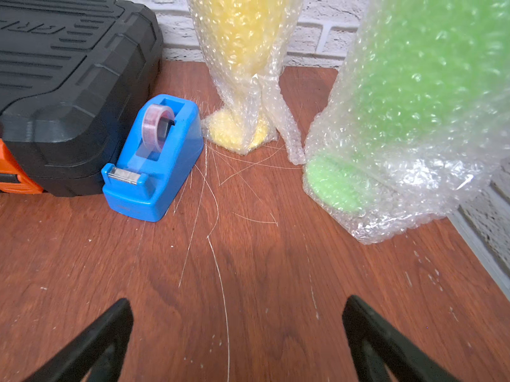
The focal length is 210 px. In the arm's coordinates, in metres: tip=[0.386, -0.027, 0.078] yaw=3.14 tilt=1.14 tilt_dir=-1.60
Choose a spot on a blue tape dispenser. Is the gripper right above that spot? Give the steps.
Blue tape dispenser: pixel (163, 146)
Going straight down, the gripper lands at: (234, 331)
Offset right in the image ≈ -0.067 m
Offset up in the image ≈ 0.127 m
Image right, in the arm's axes = (cos(yaw), sin(yaw)) = (cos(3.14), sin(3.14)) = (-1.000, 0.002)
Image up, in the arm's axes = (-sin(yaw), cos(yaw)) = (-0.002, -1.000)
Move = offset right × image right + offset up × image up = -0.067 × (-1.000, 0.002) + 0.127 × (-0.002, -1.000) = (0.067, -0.127) m
Target = tip + move = (0.386, -0.027) + (0.067, -0.127) = (0.453, -0.154) m
Length of the move = √(0.067² + (-0.127)²) = 0.144 m
Lined up (within 0.02 m)? 0.144 ≥ 0.02, so no
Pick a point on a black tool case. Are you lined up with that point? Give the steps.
Black tool case: pixel (53, 67)
Going straight down, the gripper lands at: (234, 331)
Offset right in the image ≈ -0.165 m
Offset up in the image ≈ 0.174 m
Image right, in the arm's axes = (cos(yaw), sin(yaw)) = (cos(3.14), sin(3.14)) = (-1.000, 0.002)
Image up, in the arm's axes = (-sin(yaw), cos(yaw)) = (-0.002, -1.000)
Move = offset right × image right + offset up × image up = -0.165 × (-1.000, 0.002) + 0.174 × (-0.002, -1.000) = (0.165, -0.174) m
Target = tip + move = (0.386, -0.027) + (0.165, -0.174) = (0.551, -0.201) m
Length of the move = √(0.165² + (-0.174)²) = 0.240 m
Lined up (within 0.02 m)? 0.240 ≥ 0.02, so no
